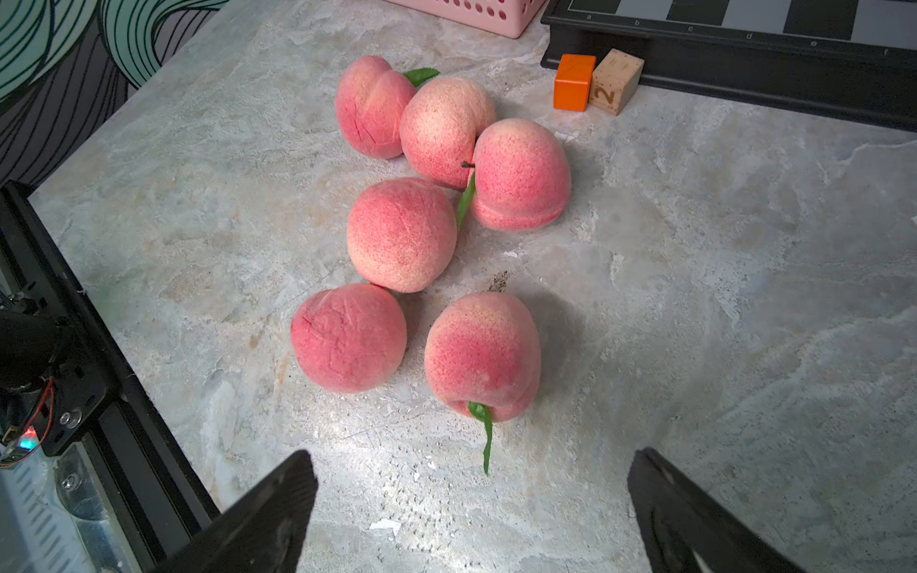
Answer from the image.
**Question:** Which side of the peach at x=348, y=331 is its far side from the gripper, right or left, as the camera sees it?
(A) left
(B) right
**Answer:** (A)

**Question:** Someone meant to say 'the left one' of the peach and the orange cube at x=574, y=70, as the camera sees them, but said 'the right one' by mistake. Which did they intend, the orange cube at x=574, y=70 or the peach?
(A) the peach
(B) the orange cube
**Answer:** (A)

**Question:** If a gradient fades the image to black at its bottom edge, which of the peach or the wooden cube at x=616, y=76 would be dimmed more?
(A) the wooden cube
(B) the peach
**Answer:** (B)

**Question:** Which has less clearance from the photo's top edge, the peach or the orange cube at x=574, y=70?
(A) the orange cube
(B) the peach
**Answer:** (A)

